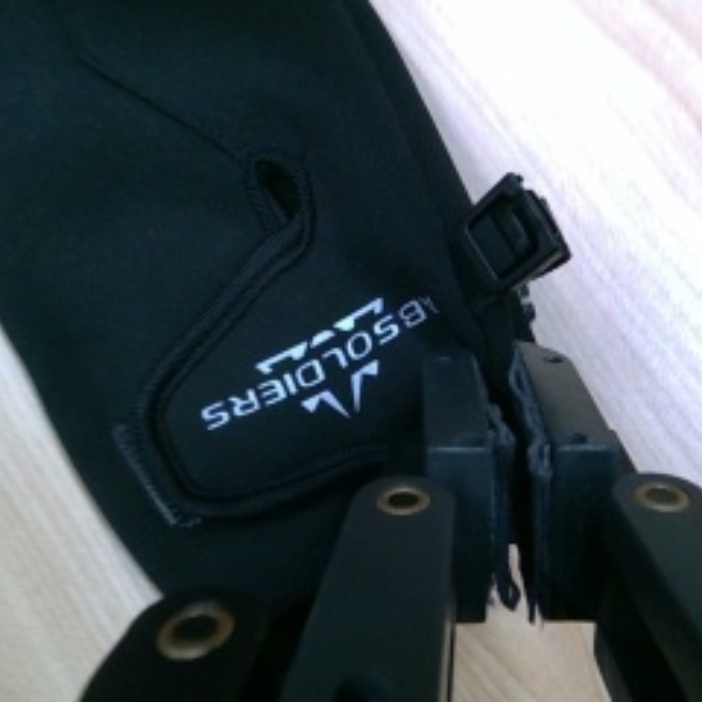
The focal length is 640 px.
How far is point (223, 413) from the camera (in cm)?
12.1
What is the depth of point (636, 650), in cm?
6.9
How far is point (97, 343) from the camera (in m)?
0.13
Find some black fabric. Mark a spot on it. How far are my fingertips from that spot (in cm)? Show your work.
Where the fingertips would meet: at (487, 399), depth ≈ 11.2 cm
Black fabric: at (182, 156), depth ≈ 13.5 cm
Ahead = object depth - fingertip depth = 13.5 - 11.2 = 2.3 cm
Right of the fingertips ≈ -6.3 cm
Down from the fingertips ≈ -5.0 cm
Straight-line distance = √(ahead² + right² + down²) = √(2.3² + (-6.3)² + (-5.0)²) = 8.4 cm
